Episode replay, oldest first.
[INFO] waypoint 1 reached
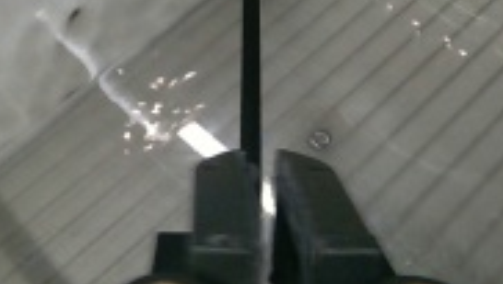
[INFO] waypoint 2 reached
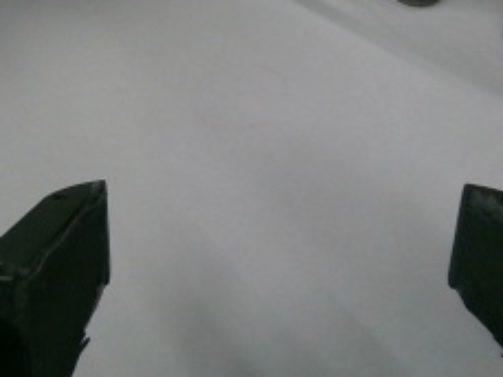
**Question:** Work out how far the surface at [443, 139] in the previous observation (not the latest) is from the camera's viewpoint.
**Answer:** 20.0 cm

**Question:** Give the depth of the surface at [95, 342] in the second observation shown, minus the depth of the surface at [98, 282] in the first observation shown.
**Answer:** -4.9 cm

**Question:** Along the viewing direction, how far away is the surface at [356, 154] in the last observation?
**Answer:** 16.5 cm

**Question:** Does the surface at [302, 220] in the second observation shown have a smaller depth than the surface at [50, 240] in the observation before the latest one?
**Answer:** yes

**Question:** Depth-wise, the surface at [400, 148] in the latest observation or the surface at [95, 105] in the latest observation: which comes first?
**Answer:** the surface at [400, 148] in the latest observation

